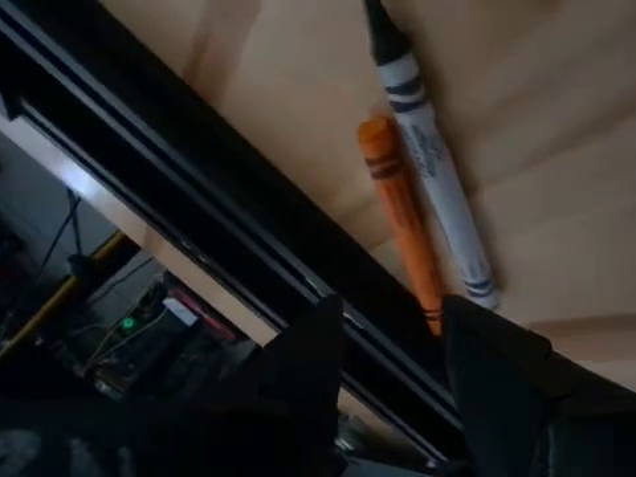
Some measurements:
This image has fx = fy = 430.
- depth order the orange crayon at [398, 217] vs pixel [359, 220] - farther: pixel [359, 220]
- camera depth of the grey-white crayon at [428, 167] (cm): 10
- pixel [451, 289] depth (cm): 14
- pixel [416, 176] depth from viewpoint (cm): 11
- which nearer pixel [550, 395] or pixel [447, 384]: pixel [550, 395]
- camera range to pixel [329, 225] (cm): 15
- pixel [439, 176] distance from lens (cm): 10
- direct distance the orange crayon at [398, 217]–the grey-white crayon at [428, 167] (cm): 2
